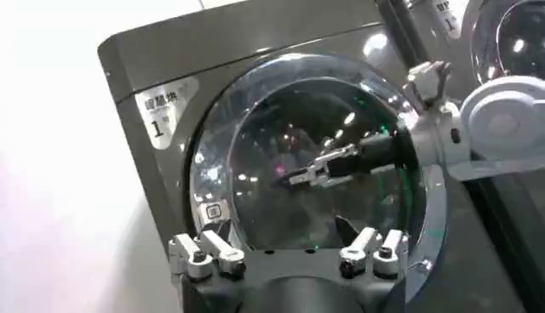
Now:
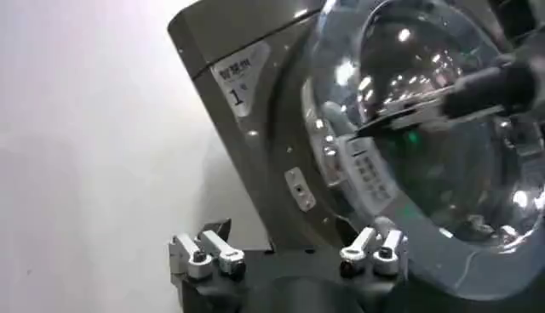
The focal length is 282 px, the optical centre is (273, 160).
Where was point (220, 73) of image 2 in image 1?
[145, 102]
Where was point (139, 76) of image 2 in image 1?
[85, 91]
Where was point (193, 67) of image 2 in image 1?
[118, 92]
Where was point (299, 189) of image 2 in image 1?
hidden
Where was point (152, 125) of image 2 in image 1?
[91, 143]
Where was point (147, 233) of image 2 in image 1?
[62, 261]
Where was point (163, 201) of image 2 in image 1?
[89, 225]
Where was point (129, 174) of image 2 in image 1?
[53, 193]
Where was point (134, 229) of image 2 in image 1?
[47, 255]
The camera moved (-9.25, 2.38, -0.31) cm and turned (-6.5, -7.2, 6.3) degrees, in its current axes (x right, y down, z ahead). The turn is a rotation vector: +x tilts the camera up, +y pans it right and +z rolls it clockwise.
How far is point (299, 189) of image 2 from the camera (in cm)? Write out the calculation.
In image 1: hidden, so can't triangulate
Depth by eye: about 57.4 cm
